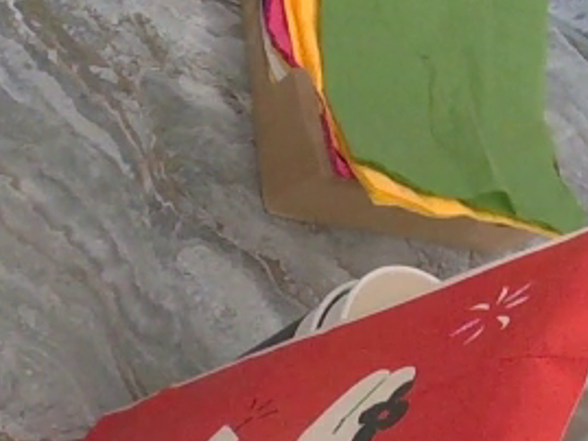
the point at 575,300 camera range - 16.8 centimetres
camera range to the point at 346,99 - 48.0 centimetres
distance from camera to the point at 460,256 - 59.0 centimetres
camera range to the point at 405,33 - 54.3 centimetres
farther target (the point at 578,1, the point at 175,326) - the point at 578,1
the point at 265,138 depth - 49.7 centimetres
